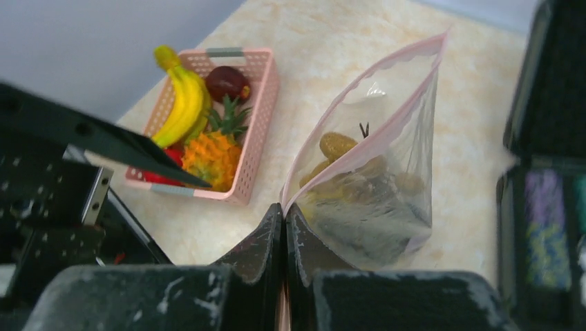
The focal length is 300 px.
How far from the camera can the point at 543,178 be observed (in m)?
0.368

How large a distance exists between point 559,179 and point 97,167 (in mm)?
502

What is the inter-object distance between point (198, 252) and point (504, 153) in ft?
1.678

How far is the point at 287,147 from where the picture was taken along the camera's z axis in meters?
0.545

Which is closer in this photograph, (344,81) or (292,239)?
(292,239)

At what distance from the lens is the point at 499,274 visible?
37.8 cm

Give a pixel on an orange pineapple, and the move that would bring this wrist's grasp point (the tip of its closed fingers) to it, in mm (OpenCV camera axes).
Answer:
[210, 156], offset (-123, -38, 309)

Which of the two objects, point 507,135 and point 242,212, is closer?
point 507,135

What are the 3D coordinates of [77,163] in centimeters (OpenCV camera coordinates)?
(-14.7, -0.3, 20.1)

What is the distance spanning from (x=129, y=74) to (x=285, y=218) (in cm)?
73.2

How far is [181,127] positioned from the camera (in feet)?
1.750

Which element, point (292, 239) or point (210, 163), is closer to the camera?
point (292, 239)

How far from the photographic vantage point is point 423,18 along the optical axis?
0.605 m

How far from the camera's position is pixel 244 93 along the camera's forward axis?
0.571 metres

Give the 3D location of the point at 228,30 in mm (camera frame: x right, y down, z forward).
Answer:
(-158, -333, 722)

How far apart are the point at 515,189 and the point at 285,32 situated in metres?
0.539

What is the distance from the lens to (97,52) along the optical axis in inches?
24.68

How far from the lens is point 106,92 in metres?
0.683
